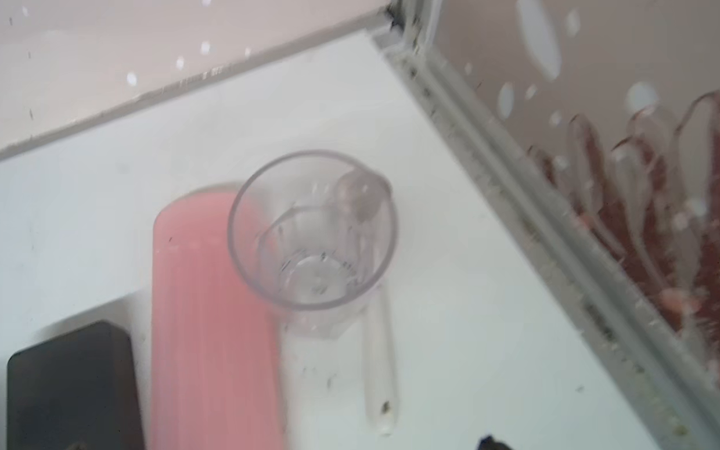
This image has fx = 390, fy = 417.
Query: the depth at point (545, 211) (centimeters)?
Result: 35.8 centimeters from the camera.
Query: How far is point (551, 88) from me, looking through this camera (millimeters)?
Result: It's 360 millimeters away.
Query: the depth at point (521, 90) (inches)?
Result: Roughly 15.2 inches.
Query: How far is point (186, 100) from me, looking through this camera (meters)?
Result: Depth: 0.345 meters.
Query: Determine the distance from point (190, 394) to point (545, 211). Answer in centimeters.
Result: Roughly 30.5 centimeters.
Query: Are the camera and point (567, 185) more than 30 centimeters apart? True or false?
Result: true
